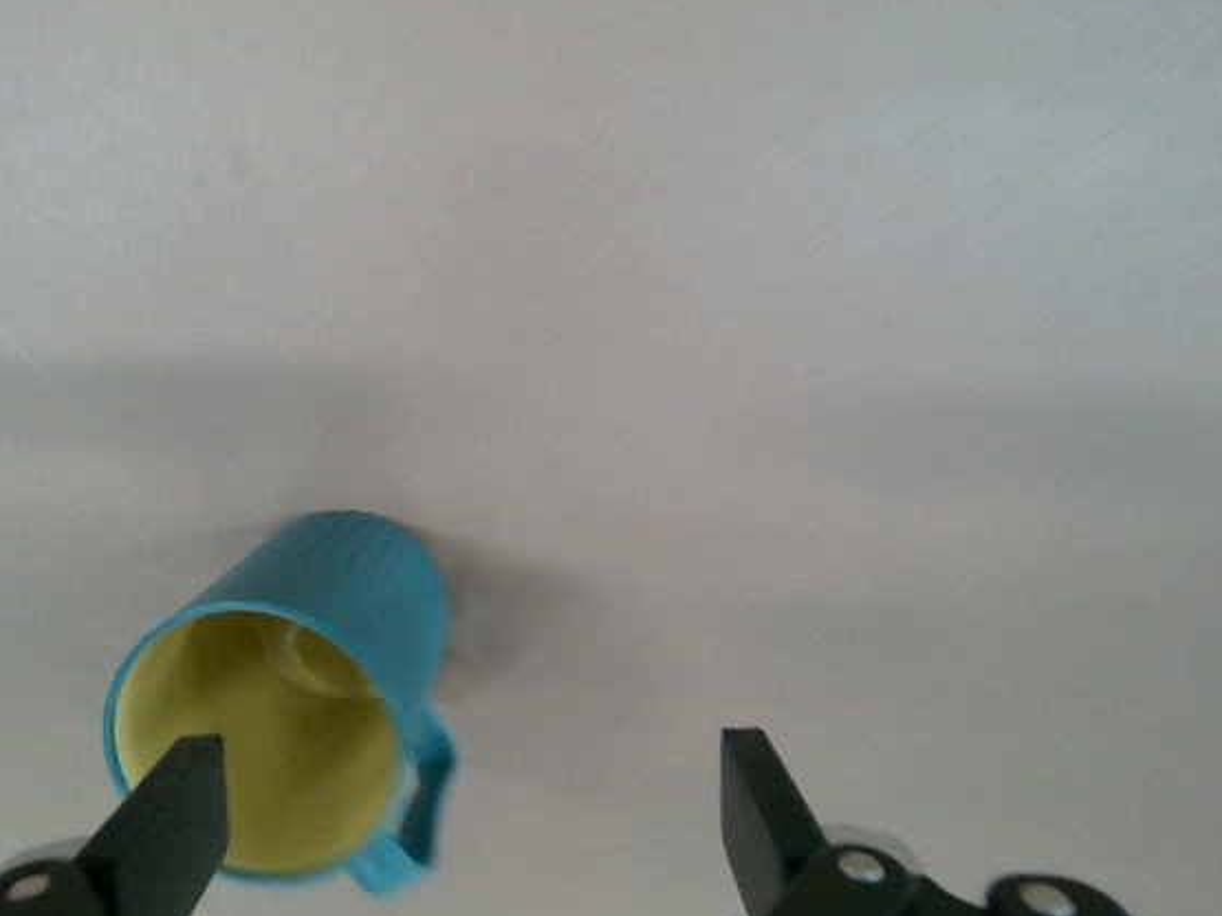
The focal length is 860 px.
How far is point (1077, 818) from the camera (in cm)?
31.4
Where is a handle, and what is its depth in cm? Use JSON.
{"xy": [401, 857], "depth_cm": 27.1}
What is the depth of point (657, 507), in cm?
29.9
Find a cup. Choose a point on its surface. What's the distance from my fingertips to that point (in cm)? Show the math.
Where the fingertips would meet: pixel (475, 747), depth ~ 16.4 cm
Cup: pixel (302, 659), depth ~ 30.2 cm
Forward = object depth - fingertip depth = 30.2 - 16.4 = 13.8 cm
Right of the fingertips ~ -7.1 cm
Down from the fingertips ~ 1.9 cm
Total distance = sqrt(forward**2 + right**2 + down**2) = sqrt(13.8**2 + (-7.1)**2 + 1.9**2) = 15.6 cm
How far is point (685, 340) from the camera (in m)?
0.286
